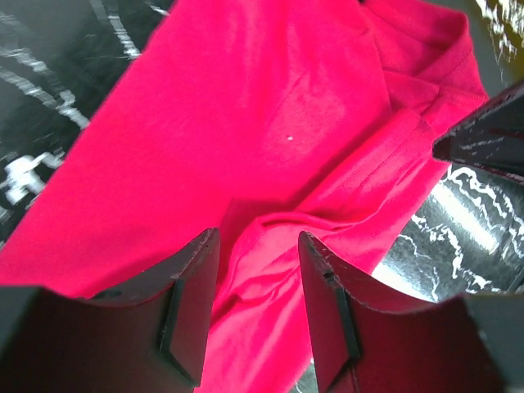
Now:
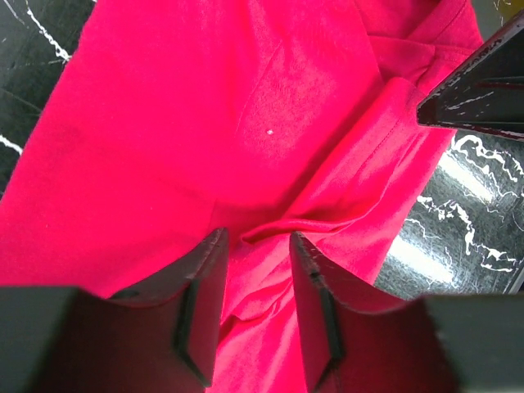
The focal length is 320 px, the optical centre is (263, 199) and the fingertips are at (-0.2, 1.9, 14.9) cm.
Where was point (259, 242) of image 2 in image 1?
[269, 228]
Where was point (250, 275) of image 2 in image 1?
[255, 259]
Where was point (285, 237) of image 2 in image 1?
[292, 229]
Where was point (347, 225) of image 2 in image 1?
[347, 227]
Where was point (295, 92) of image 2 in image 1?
[316, 108]
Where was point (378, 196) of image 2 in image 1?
[377, 207]
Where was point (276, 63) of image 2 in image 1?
[303, 81]
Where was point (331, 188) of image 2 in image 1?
[336, 194]
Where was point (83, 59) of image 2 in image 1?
[147, 58]
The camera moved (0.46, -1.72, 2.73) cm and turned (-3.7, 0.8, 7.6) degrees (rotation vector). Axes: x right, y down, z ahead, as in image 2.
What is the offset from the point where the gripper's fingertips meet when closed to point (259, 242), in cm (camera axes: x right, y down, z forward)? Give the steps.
In image 1: (269, 228)
Lens distortion: small
Corrected for the turn = (269, 228) rotated by (3.7, -0.8, -7.6) degrees = (267, 207)
Shift in y = 207 − 242 = -35 px
Pixels from centre = 207 − 199 = 8 px
Depth = (focal length × move down − pixels from centre × move ahead) / shift = (320 × (-1.72) − 8 × 2.73) / (-35) = (-550.4 − 21.84) / (-35) = -572.24 / (-35) = 16.3 cm
Right of the camera = (x − centre x) × depth / focal length = (259 − 263) × 16.3 / 320 = -0.2 cm
Down from the camera = (y − centre y) × depth / focal length = (242 − 199) × 16.3 / 320 = 2.2 cm
Offset = (right, down, depth) − fingertips = (-0.2, 2.2, 16.3) − (-0.2, 1.9, 14.9) = (0.0, 0.3, 1.4) cm
Would closing now pinch that exact spot? maybe
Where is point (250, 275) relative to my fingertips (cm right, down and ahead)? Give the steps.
In image 1: (255, 259)
Lens distortion: small
Corrected for the turn = (255, 259) rotated by (3.7, -0.8, -7.6) degrees = (257, 239)
Shift in y = 239 − 275 = -36 px
Pixels from centre = 239 − 199 = 40 px
Depth = (focal length × move down − pixels from centre × move ahead) / shift = (320 × (-1.72) − 40 × 2.73) / (-36) = (-550.4 − 109.2) / (-36) = -659.6 / (-36) = 18.3 cm
Right of the camera = (x − centre x) × depth / focal length = (250 − 263) × 18.3 / 320 = -0.7 cm
Down from the camera = (y − centre y) × depth / focal length = (275 − 199) × 18.3 / 320 = 4.3 cm
Offset = (right, down, depth) − fingertips = (-0.7, 4.3, 18.3) − (-0.2, 1.9, 14.9) = (-0.5, 2.4, 3.4) cm
Would closing now pinch that exact spot? no
